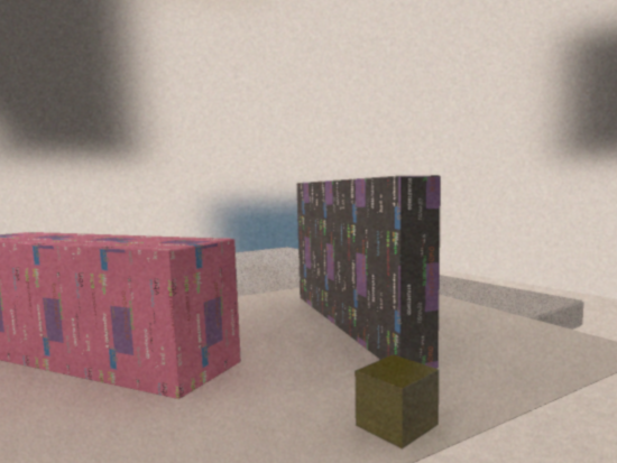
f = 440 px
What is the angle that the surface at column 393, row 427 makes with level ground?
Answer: 90°.
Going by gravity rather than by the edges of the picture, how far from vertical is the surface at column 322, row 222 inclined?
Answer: 0°.
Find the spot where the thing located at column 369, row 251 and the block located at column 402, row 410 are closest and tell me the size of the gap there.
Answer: 4 cm.
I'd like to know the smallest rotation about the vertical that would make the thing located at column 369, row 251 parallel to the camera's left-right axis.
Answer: 72°.
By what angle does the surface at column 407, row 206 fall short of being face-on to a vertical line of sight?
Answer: 90°.
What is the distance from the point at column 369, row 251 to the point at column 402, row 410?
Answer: 14 cm.
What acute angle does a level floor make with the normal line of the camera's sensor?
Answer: 5°.
